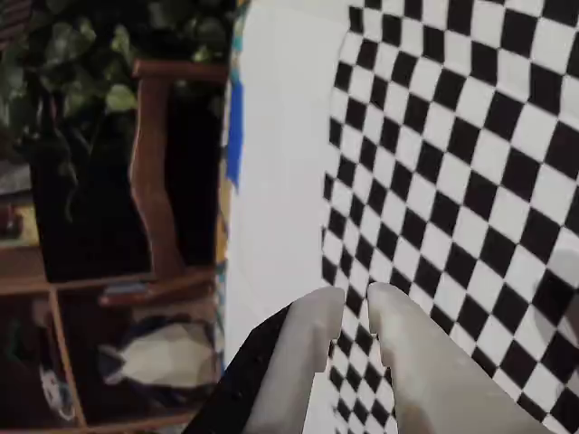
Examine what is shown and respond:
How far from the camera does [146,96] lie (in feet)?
2.386

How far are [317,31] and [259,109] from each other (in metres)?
0.134

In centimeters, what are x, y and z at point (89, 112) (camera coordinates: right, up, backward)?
(-46.0, 19.6, -84.7)

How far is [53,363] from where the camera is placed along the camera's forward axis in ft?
3.714

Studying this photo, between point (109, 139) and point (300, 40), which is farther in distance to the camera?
point (109, 139)

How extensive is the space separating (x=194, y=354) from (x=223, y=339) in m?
0.660

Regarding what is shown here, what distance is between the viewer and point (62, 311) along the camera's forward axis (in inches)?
45.27

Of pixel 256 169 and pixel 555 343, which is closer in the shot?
pixel 555 343

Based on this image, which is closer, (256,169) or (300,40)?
(300,40)

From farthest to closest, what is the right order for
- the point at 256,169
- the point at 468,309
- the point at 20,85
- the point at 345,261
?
the point at 20,85 > the point at 256,169 > the point at 345,261 > the point at 468,309

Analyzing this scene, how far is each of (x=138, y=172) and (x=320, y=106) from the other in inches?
19.05

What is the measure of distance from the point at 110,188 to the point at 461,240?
90.2 centimetres

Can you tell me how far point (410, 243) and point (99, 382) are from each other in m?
1.222

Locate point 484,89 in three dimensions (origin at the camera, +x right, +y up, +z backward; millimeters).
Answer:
(75, 59, -219)

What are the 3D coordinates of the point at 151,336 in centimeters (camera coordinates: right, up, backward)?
(-47.8, -33.9, -125.3)

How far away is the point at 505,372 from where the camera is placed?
0.723 ft

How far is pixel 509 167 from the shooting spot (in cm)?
21.0

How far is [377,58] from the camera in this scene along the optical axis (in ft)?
0.955

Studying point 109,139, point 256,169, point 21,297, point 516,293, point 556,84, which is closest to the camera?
point 556,84

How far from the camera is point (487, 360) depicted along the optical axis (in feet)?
0.761

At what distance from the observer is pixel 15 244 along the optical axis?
106.1 cm

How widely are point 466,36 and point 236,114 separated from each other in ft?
1.133

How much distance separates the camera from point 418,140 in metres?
0.265
